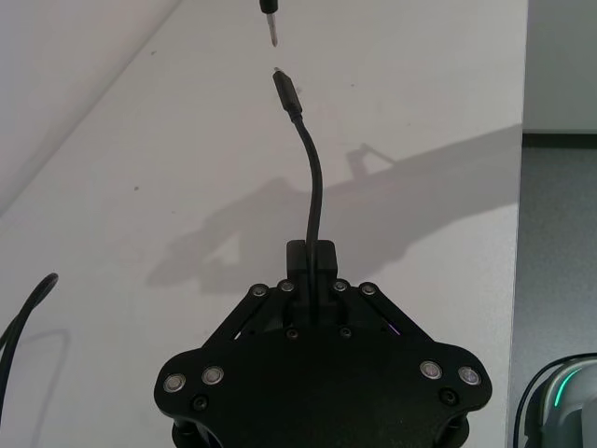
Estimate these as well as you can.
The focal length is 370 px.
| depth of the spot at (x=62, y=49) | 46.5 cm |
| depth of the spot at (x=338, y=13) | 49.7 cm |
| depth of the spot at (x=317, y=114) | 38.4 cm |
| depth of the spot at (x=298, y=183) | 33.7 cm |
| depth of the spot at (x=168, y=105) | 46.9 cm |
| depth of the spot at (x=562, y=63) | 83.9 cm |
